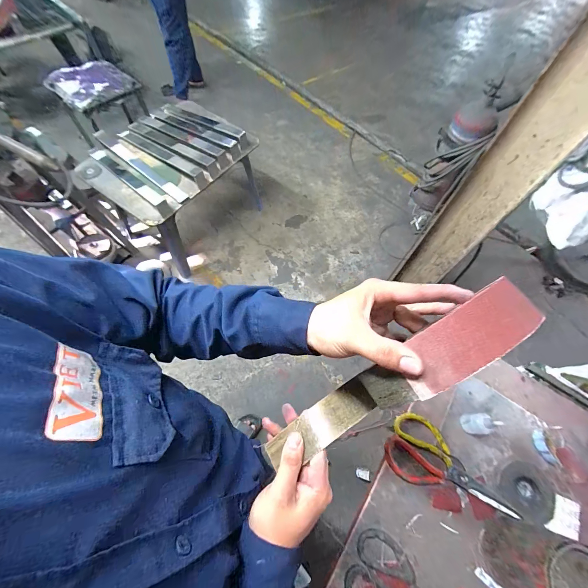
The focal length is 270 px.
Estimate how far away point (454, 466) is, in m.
0.469
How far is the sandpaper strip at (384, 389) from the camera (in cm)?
26.0
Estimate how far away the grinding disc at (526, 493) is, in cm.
46.6
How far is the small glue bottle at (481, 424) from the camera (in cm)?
47.5
